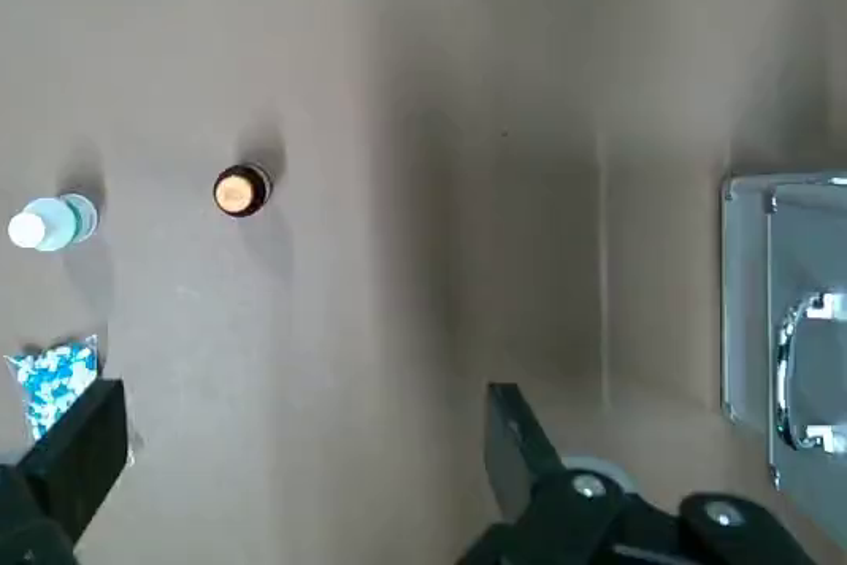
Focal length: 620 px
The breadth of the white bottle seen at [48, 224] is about 0.05 m.
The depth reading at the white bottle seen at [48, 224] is 0.51 m.
